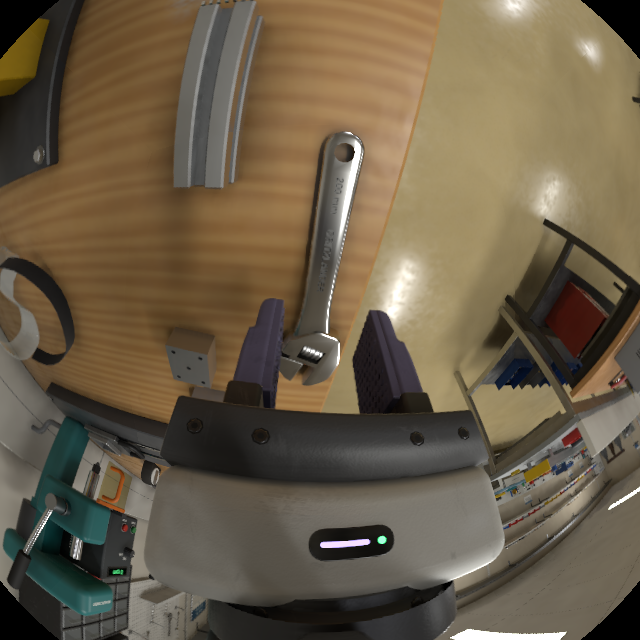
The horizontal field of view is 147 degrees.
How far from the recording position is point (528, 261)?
1069mm

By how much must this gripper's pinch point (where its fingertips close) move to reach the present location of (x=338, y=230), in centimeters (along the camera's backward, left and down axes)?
(-1.4, -1.0, -6.1)

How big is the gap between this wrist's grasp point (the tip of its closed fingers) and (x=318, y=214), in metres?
0.07

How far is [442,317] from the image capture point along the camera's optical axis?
131.7 cm

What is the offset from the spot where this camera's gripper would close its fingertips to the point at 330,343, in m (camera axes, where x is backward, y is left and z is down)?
(-0.067, -0.007, 0.012)

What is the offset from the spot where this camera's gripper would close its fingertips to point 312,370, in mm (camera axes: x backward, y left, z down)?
(-89, 8, 39)

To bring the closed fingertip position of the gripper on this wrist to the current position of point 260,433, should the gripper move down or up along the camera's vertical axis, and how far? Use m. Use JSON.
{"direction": "down", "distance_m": 0.022}

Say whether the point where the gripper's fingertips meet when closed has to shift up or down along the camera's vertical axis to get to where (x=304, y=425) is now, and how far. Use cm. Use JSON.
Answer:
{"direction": "down", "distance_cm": 2.1}

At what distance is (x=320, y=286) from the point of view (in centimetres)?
16.9

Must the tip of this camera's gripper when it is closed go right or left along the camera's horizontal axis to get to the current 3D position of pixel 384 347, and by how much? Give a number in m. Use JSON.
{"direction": "right", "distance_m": 0.026}

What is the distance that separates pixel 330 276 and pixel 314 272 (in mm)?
11

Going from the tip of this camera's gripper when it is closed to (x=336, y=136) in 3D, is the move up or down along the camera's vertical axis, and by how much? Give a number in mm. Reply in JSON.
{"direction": "up", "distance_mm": 108}

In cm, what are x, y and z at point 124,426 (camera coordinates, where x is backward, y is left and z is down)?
(-29.6, 32.4, 17.7)

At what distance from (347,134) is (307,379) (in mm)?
197

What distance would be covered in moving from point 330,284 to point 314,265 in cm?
1.8

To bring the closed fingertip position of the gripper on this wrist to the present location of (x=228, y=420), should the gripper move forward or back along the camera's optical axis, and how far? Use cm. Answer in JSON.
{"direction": "back", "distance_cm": 7.3}

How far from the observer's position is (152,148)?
108 mm

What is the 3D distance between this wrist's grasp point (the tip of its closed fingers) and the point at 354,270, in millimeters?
64

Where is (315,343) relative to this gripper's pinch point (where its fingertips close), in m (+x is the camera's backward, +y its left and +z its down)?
(-0.067, 0.005, 0.012)

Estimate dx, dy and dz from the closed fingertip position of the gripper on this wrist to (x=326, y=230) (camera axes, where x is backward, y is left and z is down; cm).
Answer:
(-1.4, -0.3, -6.1)
